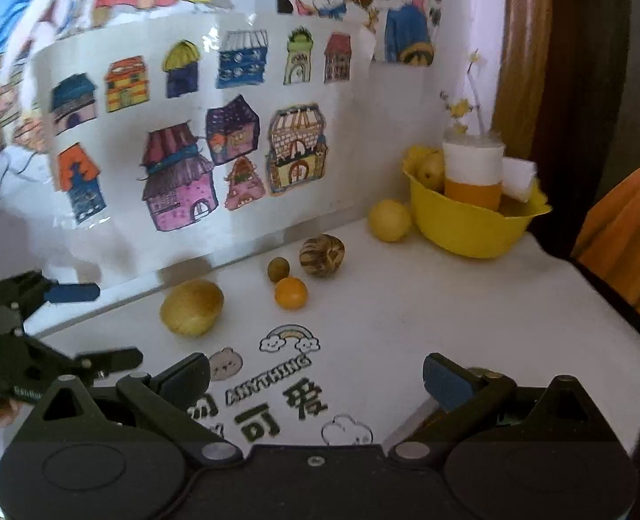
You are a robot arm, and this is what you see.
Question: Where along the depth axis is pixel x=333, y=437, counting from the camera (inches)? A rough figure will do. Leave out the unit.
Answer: 9

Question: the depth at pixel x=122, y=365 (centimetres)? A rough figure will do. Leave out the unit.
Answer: 20

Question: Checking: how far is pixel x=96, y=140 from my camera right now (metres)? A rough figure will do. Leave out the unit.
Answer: 0.24

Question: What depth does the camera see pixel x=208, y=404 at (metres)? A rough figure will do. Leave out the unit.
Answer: 0.26

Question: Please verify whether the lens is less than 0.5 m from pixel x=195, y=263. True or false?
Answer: true

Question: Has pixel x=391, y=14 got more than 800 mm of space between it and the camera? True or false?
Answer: false

